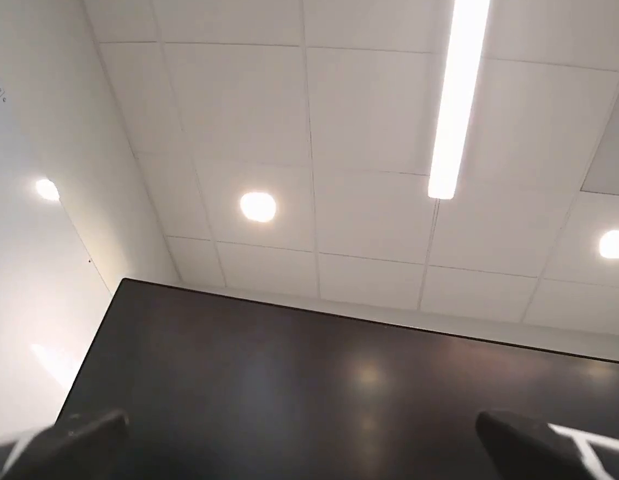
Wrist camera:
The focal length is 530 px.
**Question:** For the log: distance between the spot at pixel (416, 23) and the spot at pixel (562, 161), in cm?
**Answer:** 87.4

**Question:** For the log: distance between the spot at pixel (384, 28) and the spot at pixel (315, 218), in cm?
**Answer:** 107.3

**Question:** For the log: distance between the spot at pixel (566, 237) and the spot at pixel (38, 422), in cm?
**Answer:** 253.2

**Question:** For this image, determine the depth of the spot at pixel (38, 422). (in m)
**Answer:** 2.048

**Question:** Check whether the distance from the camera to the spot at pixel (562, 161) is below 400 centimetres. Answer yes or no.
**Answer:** Yes

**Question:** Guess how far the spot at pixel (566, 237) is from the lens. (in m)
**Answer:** 2.530

